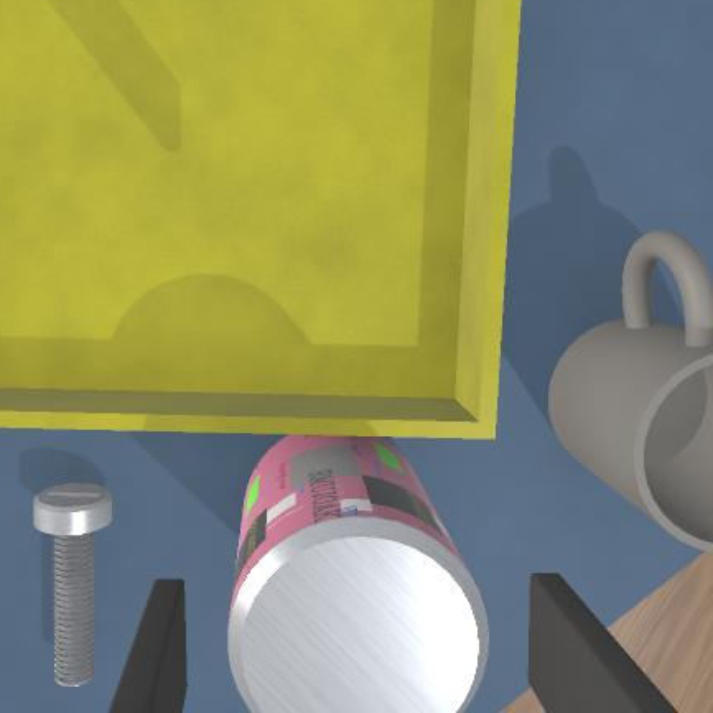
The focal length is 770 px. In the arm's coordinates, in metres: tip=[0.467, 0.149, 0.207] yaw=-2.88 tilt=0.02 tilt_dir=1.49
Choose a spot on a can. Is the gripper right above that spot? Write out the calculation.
Can: pixel (349, 587)
Going straight down, the gripper lands at: (319, 431)
Offset right in the image ≈ 0.005 m
Offset up in the image ≈ -0.025 m
Image right, in the arm's axes = (cos(yaw), sin(yaw)) = (cos(-2.88), sin(-2.88)) = (-0.966, -0.259)
Image up, in the arm's axes = (-sin(yaw), cos(yaw)) = (0.259, -0.966)
Move = offset right × image right + offset up × image up = 0.005 × (-0.966, -0.259) + (-0.025) × (0.259, -0.966) = (-0.011, 0.023) m
Goal = tip + move = (0.467, 0.149) + (-0.011, 0.023) = (0.456, 0.172) m
Length of the move = √((-0.011)² + 0.023²) = 0.025 m
Lined up (within 0.02 m)? 0.025 ≥ 0.02, so no
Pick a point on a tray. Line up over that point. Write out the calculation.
Tray: pixel (191, 173)
Going straight down, the gripper lands at: (319, 431)
Offset right in the image ≈ -0.047 m
Offset up in the image ≈ 0.093 m
Image right, in the arm's axes = (cos(yaw), sin(yaw)) = (cos(-2.88), sin(-2.88)) = (-0.966, -0.259)
Image up, in the arm's axes = (-sin(yaw), cos(yaw)) = (0.259, -0.966)
Move = offset right × image right + offset up × image up = -0.047 × (-0.966, -0.259) + 0.093 × (0.259, -0.966) = (0.069, -0.078) m
Goal = tip + move = (0.467, 0.149) + (0.069, -0.078) = (0.536, 0.071) m
Length of the move = √(0.069² + (-0.078)²) = 0.104 m
Lined up already (within 0.02 m)? 0.104 ≥ 0.02, so no
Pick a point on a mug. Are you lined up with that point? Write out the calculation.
Mug: pixel (702, 430)
Going straight down, the gripper lands at: (319, 431)
Offset right in the image ≈ 0.157 m
Offset up in the image ≈ -0.011 m
Image right, in the arm's axes = (cos(yaw), sin(yaw)) = (cos(-2.88), sin(-2.88)) = (-0.966, -0.259)
Image up, in the arm's axes = (-sin(yaw), cos(yaw)) = (0.259, -0.966)
Move = offset right × image right + offset up × image up = 0.157 × (-0.966, -0.259) + (-0.011) × (0.259, -0.966) = (-0.155, -0.030) m
Goal = tip + move = (0.467, 0.149) + (-0.155, -0.030) = (0.312, 0.119) m
Length of the move = √((-0.155)² + (-0.030)²) = 0.158 m
Lined up (within 0.02 m)? 0.158 ≥ 0.02, so no
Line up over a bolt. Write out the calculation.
Bolt: pixel (73, 572)
Going straight down, the gripper lands at: (319, 431)
Offset right in the image ≈ -0.096 m
Offset up in the image ≈ -0.062 m
Image right, in the arm's axes = (cos(yaw), sin(yaw)) = (cos(-2.88), sin(-2.88)) = (-0.966, -0.259)
Image up, in the arm's axes = (-sin(yaw), cos(yaw)) = (0.259, -0.966)
Move = offset right × image right + offset up × image up = -0.096 × (-0.966, -0.259) + (-0.062) × (0.259, -0.966) = (0.077, 0.085) m
Goal = tip + move = (0.467, 0.149) + (0.077, 0.085) = (0.544, 0.234) m
Length of the move = √(0.077² + 0.085²) = 0.115 m
Lined up already (within 0.02 m)? 0.115 ≥ 0.02, so no
